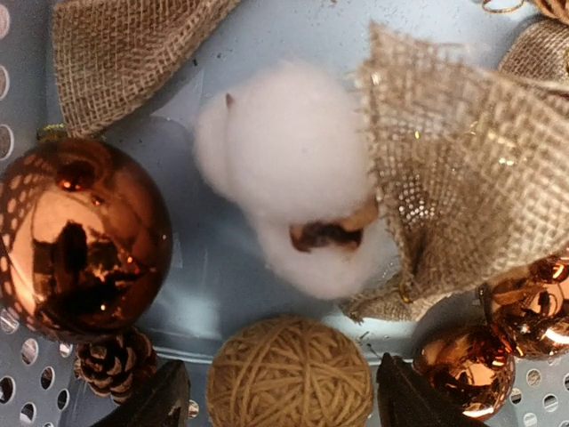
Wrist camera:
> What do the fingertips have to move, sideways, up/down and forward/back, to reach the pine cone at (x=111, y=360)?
59 millimetres left, 6 millimetres up and 5 millimetres back.
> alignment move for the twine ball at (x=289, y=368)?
Just 1 millimetre right and 17 millimetres up.
